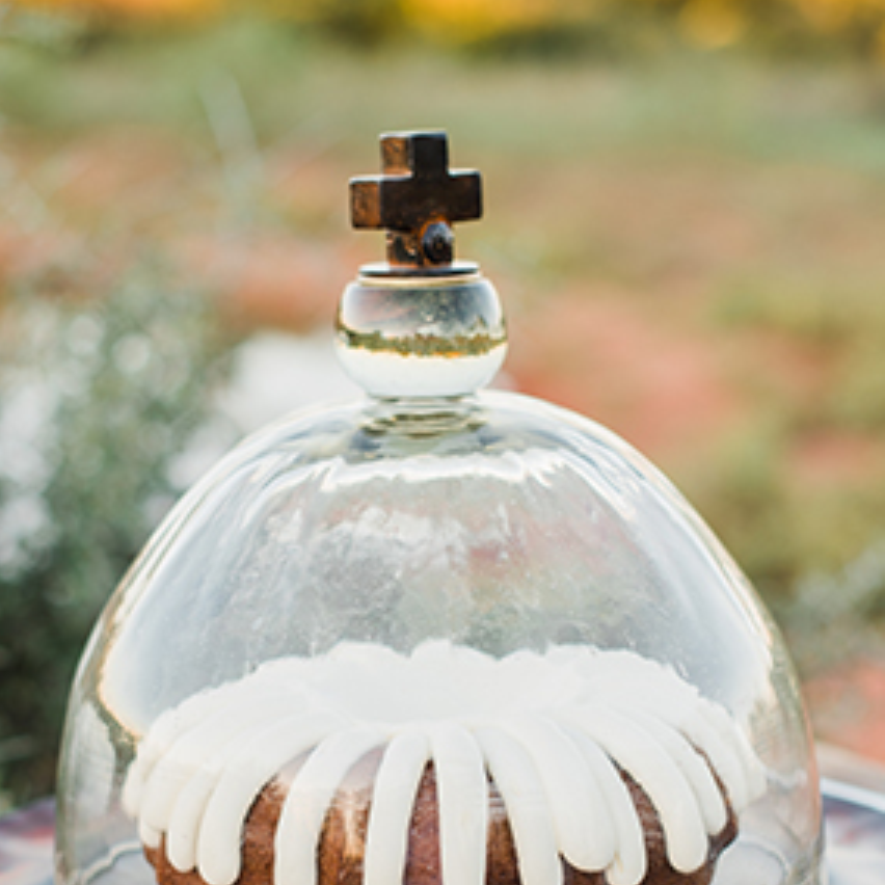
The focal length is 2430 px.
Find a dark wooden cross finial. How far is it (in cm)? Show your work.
Location: (416, 200)
Opposite edges: (412, 135), (419, 269)
Size in pixels = sqrt((419 - 412)^2 + (269 - 135)^2) = 134 px
True size ≈ 5.0 cm
Distance = focal length * true size / size in pixels = 2430 * 5.0 / 134 = 90.7 cm
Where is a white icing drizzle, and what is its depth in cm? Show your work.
Location: (468, 749)
Opposite edges: (132, 774), (761, 768)
Size in pixels = sqrt((761 - 132)^2 + (774 - 768)^2) = 629 px
True size ≈ 23.0 cm
Distance = focal length * true size / size in pixels = 2430 * 23.0 / 629 = 88.9 cm
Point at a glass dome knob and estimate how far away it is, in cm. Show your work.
Location: (419, 282)
Opposite edges: (412, 135), (425, 403)
Size in pixels = sqrt((425 - 412)^2 + (403 - 135)^2) = 268 px
True size ≈ 10.0 cm
Distance = focal length * true size / size in pixels = 2430 * 10.0 / 268 = 90.7 cm
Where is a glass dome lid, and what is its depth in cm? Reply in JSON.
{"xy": [431, 715], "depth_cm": 89.5}
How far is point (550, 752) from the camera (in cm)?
86.6
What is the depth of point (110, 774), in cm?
96.0
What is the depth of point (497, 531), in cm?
92.0
